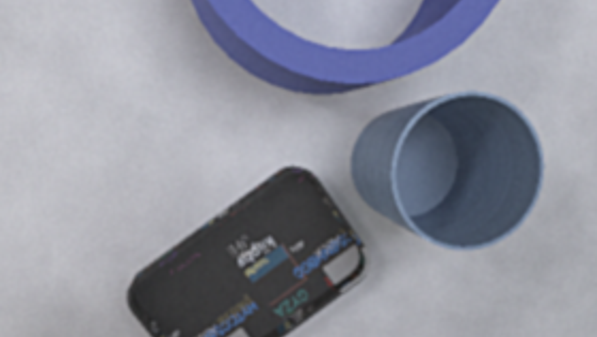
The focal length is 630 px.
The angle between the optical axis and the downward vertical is 9°.
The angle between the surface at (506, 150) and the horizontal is 88°.
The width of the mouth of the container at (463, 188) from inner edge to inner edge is 41 millimeters.
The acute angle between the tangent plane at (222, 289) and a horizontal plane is 0°.
